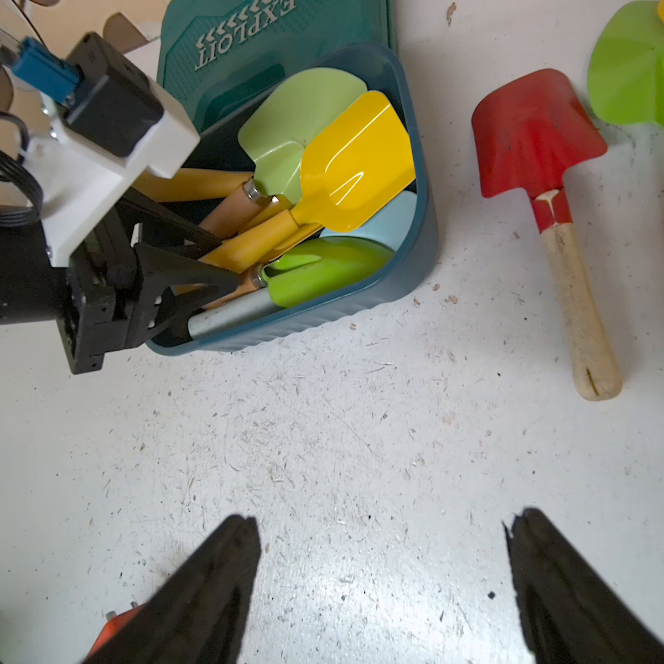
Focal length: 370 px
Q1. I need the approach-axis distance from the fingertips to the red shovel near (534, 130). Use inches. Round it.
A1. 7 in

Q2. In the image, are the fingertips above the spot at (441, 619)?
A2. yes

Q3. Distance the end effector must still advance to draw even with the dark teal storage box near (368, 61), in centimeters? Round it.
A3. 23 cm

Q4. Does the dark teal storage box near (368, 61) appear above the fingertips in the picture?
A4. yes

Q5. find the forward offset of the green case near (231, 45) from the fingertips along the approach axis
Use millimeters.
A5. 323 mm

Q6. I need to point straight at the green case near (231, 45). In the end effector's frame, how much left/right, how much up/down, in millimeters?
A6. 127 mm to the left; 146 mm up

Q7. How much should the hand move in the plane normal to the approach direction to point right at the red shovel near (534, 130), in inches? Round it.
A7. 4 in to the right; 3 in up

